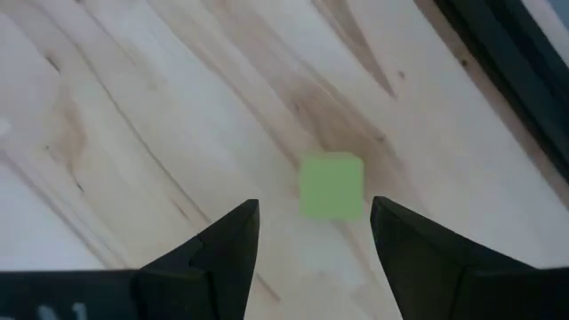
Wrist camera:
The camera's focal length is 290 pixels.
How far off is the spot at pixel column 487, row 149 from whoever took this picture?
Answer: 15.9 cm
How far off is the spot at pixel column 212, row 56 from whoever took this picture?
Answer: 15.7 cm
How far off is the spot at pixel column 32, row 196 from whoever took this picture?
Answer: 17.1 cm
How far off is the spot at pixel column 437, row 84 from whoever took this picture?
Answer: 15.5 cm
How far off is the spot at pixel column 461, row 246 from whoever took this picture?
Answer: 6.7 cm
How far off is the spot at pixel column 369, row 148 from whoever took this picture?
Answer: 16.1 cm
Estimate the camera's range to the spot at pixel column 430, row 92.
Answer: 15.6 cm
